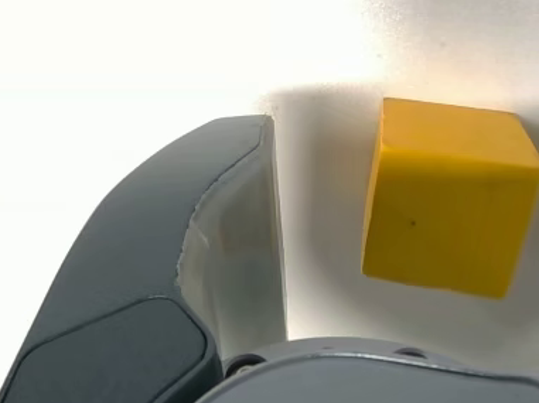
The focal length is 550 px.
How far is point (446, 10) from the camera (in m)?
0.159
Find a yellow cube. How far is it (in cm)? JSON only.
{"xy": [457, 173], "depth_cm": 13.7}
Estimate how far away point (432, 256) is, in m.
0.148
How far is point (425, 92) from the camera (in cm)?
17.0
